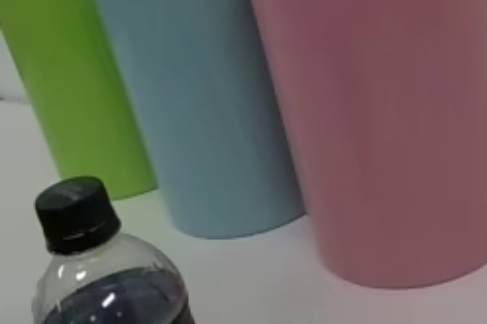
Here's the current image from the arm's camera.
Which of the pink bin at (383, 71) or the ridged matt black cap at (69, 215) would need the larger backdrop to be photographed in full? The pink bin.
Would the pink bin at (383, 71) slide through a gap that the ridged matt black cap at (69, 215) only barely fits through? No.
